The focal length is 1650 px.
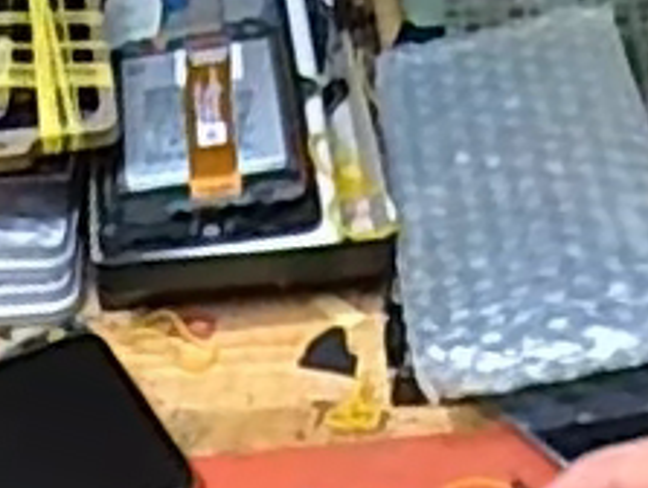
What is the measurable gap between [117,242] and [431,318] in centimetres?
10.5

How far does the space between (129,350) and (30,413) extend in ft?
0.17

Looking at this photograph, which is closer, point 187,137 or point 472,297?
point 472,297

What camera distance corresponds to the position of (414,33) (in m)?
0.62

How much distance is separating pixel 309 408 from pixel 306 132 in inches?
4.12

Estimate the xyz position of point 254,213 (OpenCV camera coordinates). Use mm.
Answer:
(-23, -10, 540)

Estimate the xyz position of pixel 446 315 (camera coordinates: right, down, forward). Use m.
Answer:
(0.038, 0.022, 0.515)

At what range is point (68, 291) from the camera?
55.7cm

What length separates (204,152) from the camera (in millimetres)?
562

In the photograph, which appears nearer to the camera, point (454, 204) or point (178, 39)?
point (454, 204)

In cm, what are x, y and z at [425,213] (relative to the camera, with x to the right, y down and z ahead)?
(3.4, -1.0, 54.9)

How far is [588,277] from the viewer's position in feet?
1.68

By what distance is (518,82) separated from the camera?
58.6 cm

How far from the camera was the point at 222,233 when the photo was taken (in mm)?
538

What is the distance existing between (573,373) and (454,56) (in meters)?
0.16

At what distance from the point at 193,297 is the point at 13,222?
6.7cm

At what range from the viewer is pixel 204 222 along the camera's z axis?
1.770 feet

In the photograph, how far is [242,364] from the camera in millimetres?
543

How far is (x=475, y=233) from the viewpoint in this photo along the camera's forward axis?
538 mm

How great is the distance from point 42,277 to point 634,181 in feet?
0.65
